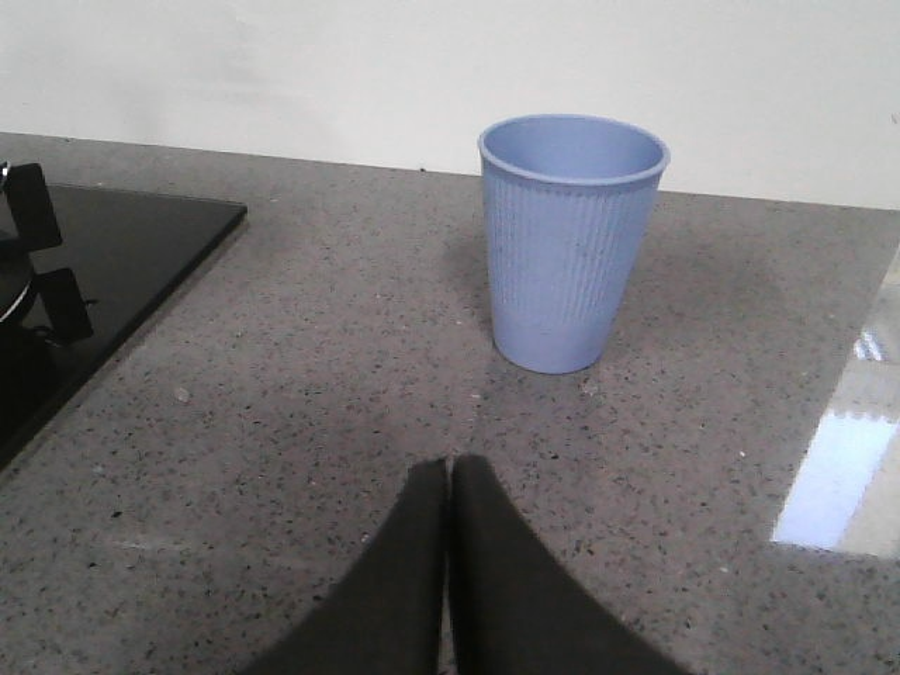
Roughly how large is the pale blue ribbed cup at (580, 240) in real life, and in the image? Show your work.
Actual size ≈ 12.0 cm
Edges: (571, 115), (590, 365)
Apparent size = √((590 - 571)² + (365 - 115)²) = 251 px
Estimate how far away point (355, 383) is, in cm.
32.7
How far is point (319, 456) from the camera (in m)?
0.288
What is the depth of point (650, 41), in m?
0.473
